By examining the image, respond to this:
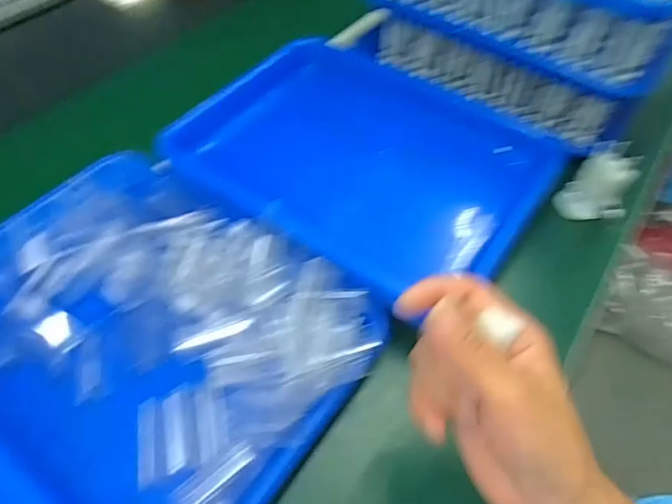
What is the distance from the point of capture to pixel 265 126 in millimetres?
491

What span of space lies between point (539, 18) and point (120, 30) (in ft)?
8.25

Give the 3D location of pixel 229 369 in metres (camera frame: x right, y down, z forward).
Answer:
(-0.078, 0.086, 0.349)

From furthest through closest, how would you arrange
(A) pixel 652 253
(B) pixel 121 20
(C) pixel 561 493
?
(B) pixel 121 20 > (A) pixel 652 253 > (C) pixel 561 493

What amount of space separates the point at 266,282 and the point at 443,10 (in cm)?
36.2

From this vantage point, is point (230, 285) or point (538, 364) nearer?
point (538, 364)

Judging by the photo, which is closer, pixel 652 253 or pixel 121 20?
pixel 652 253

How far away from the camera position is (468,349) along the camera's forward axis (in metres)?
0.22

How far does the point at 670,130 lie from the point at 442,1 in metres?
0.81

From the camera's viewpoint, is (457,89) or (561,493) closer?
(561,493)

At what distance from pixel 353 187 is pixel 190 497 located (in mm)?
307

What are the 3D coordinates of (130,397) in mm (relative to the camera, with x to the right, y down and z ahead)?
(-150, 106, 350)

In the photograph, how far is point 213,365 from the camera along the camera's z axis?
1.159 ft

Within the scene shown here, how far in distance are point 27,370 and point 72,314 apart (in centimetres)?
5.0

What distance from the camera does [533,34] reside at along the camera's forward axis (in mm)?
483

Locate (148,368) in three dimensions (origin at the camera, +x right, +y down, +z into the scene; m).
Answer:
(-0.140, 0.087, 0.359)

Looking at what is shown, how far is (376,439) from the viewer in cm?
35.3

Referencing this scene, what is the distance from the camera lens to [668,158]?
105.9 centimetres

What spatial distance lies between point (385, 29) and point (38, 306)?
0.48m

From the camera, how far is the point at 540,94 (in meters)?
0.52

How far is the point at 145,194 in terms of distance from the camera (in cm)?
44.0

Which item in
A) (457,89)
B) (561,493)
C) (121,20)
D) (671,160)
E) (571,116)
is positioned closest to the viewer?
(561,493)

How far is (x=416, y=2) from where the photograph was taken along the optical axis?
1.741 ft
